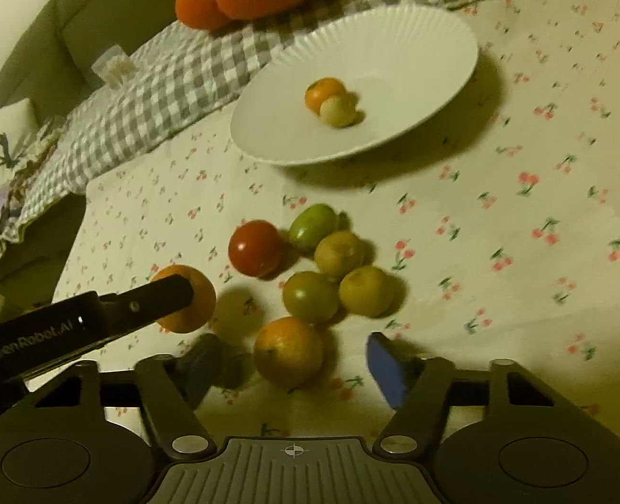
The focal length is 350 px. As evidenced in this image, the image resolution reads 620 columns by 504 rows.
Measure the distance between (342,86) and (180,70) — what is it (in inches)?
10.23

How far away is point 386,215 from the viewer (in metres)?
0.210

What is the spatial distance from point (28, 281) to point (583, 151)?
4.347 ft

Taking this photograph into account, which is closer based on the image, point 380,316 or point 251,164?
point 380,316

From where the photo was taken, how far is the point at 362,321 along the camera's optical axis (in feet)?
0.603

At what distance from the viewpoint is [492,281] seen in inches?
6.23

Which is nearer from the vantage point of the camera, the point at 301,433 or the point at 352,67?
the point at 301,433

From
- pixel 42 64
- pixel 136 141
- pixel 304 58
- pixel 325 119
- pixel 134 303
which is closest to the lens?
pixel 134 303

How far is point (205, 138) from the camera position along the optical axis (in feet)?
1.274

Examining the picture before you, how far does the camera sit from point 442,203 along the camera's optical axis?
7.64 inches

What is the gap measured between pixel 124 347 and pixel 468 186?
0.290m

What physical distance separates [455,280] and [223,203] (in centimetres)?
19.9

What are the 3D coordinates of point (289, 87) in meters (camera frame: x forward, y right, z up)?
(0.309, -0.018, 0.154)

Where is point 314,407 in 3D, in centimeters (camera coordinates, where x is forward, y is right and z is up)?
(17.1, 0.3, -7.9)

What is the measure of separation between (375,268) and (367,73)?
0.207m

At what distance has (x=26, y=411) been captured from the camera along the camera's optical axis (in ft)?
0.171

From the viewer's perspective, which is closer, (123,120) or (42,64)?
(123,120)

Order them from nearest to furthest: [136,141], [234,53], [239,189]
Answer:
1. [239,189]
2. [234,53]
3. [136,141]

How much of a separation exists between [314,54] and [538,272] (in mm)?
283

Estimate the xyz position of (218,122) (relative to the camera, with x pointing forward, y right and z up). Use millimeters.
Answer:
(389, -106, 152)

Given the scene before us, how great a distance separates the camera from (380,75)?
11.10 inches

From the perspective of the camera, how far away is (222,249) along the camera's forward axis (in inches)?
10.49

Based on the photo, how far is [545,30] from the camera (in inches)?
8.70
